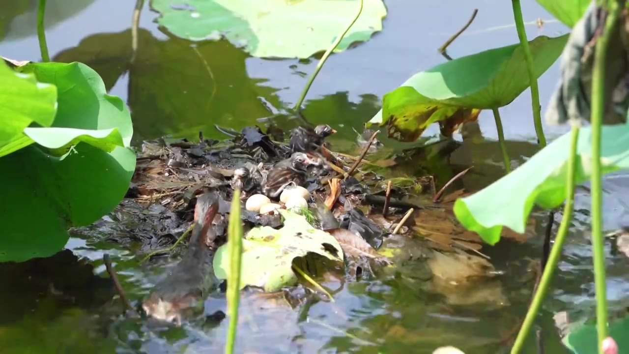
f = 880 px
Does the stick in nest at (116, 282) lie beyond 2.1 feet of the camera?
yes
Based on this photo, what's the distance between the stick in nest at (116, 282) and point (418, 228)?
Estimated: 1.5 feet.
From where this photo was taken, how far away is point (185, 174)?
About 4.6 feet.
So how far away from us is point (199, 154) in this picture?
About 4.8 feet from the camera.
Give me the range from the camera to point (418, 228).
It's 4.2 feet away.
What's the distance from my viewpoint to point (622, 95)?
Roughly 2.6 feet.
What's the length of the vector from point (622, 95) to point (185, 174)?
I'd say 2.6 feet.
